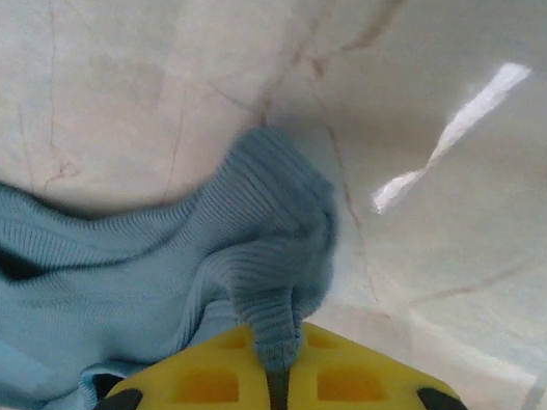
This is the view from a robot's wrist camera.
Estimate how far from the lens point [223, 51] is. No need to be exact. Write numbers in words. Seven centimetres
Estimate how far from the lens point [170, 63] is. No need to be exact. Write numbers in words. Eight centimetres
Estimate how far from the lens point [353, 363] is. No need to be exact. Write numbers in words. Seven centimetres
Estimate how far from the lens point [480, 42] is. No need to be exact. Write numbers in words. Six centimetres
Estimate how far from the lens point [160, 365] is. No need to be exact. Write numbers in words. Seven centimetres
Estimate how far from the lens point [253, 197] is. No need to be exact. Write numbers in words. Nine centimetres
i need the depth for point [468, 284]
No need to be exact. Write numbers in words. Ten centimetres
